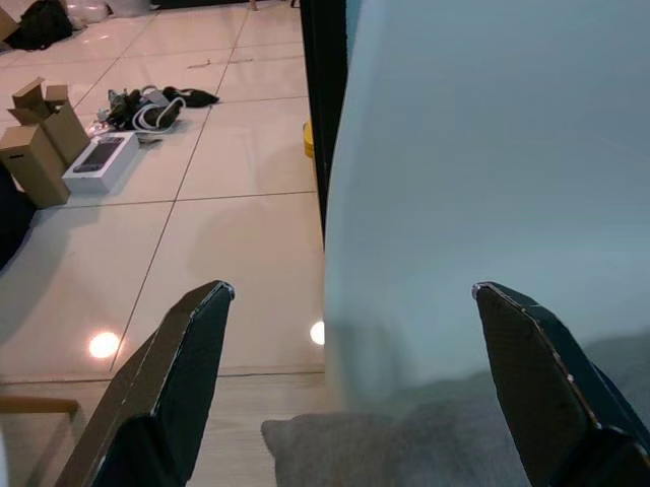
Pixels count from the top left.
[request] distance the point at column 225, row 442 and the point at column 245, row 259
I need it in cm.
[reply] 41.2 cm
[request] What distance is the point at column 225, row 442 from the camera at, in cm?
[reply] 69.7 cm
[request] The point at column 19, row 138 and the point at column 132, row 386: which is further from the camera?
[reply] the point at column 19, row 138
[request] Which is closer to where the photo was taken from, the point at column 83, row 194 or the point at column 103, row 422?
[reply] the point at column 103, row 422
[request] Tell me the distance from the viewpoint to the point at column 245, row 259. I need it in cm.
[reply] 97.9 cm
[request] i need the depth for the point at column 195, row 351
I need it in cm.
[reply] 8.2 cm
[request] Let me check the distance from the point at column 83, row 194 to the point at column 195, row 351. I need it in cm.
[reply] 135.6 cm
